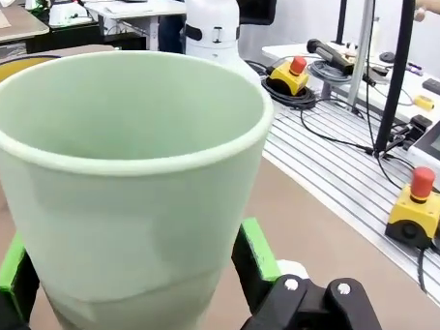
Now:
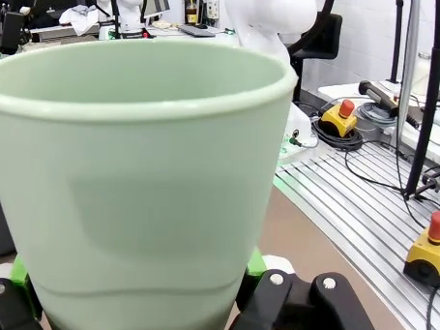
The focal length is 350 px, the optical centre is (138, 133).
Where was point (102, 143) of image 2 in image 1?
moved
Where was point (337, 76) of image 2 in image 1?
[272, 43]
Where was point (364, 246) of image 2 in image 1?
[337, 208]
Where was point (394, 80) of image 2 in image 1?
[339, 42]
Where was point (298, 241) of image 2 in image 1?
[287, 204]
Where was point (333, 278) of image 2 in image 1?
on the gripper
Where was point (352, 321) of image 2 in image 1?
on the gripper
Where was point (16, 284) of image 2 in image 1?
on the gripper
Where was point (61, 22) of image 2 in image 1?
out of view
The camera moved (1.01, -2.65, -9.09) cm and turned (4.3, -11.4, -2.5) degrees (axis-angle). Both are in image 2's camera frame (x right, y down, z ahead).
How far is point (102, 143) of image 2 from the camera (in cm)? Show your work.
In image 1: it moved, so can't triangulate
Estimated depth ≈ 5.8 cm
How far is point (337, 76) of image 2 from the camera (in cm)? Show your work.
In image 1: (272, 43)
Lens distortion: too large to triangulate
Estimated depth ≈ 278.2 cm
